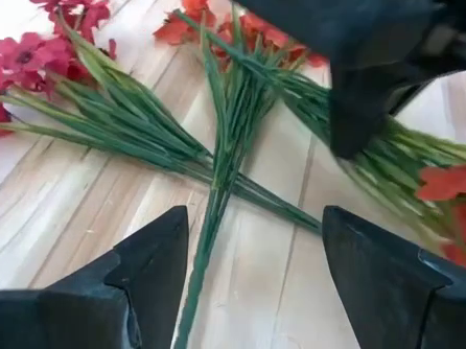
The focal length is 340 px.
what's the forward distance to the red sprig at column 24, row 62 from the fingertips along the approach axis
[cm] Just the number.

12.5

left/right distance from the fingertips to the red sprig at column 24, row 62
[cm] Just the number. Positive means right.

-13.8

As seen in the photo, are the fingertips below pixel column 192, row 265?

no

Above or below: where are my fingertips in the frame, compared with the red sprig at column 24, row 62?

below

